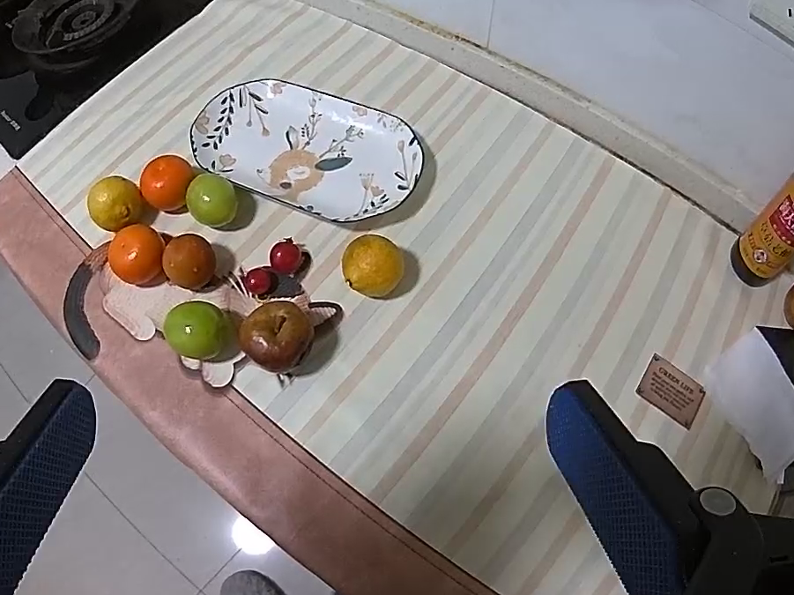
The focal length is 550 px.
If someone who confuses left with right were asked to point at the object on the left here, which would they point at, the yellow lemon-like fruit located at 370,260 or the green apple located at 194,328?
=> The yellow lemon-like fruit
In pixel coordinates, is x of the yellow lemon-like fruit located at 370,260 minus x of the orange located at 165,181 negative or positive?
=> Positive
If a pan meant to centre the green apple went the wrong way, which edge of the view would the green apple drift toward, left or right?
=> Left
